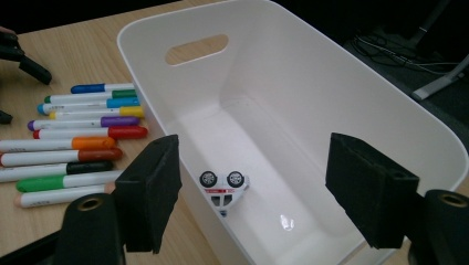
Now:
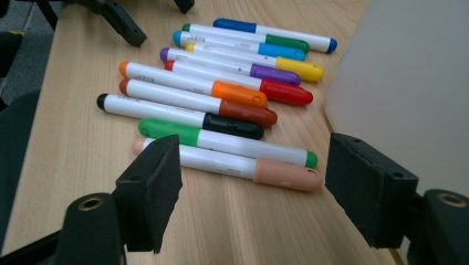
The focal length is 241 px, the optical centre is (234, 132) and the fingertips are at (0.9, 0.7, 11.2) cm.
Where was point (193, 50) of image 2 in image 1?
[54, 117]
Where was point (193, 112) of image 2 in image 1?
[57, 165]
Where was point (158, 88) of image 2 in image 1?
[29, 154]
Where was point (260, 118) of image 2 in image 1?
[109, 155]
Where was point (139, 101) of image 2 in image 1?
[14, 168]
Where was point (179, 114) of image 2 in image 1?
[47, 169]
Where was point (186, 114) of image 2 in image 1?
[52, 168]
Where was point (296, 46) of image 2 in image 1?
[135, 95]
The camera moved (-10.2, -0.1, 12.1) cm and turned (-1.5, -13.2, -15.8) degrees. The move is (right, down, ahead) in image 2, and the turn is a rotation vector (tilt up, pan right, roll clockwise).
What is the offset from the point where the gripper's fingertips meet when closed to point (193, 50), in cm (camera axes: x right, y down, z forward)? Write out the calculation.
Match in image 1: (54, 117)
Lens distortion: small
With the camera's turn undone = (54, 117) rotated by (1.5, 13.2, 15.8) degrees = (138, 77)
Disparity in x = 138 - 193 = -55 px
Pixels from centre = 138 - 234 = -96 px
Depth = (focal length · move right - pixels from centre · move ahead) / disparity = (241 · (-10.2) - (-96) · 12.1) / (-55) = (-2458.2 - (-1161.6)) / (-55) = -1296.6 / (-55) = 23.6 cm
Right of the camera = (x - centre x) · depth / focal length = (193 - 234) · 23.6 / 241 = -4.0 cm
Down from the camera = (y - centre y) · depth / focal length = (50 - 132) · 23.6 / 241 = -8.0 cm
Offset = (right, down, depth) - fingertips = (-4.0, -8.0, 23.6) - (0.9, 0.7, 11.2) = (-4.9, -8.7, 12.4) cm
Between the fingers? no
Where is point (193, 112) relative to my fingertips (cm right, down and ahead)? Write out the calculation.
Match in image 1: (57, 165)
Lens distortion: small
With the camera's turn undone = (57, 165) rotated by (1.5, 13.2, 15.8) degrees = (130, 119)
Disparity in x = 130 - 193 = -63 px
Pixels from centre = 130 - 234 = -104 px
Depth = (focal length · move right - pixels from centre · move ahead) / disparity = (241 · (-10.2) - (-104) · 12.1) / (-63) = (-2458.2 - (-1258.4)) / (-63) = -1199.8 / (-63) = 19.0 cm
Right of the camera = (x - centre x) · depth / focal length = (193 - 234) · 19.0 / 241 = -3.2 cm
Down from the camera = (y - centre y) · depth / focal length = (112 - 132) · 19.0 / 241 = -1.6 cm
Offset = (right, down, depth) - fingertips = (-3.2, -1.6, 19.0) - (0.9, 0.7, 11.2) = (-4.1, -2.3, 7.8) cm
Between the fingers? no
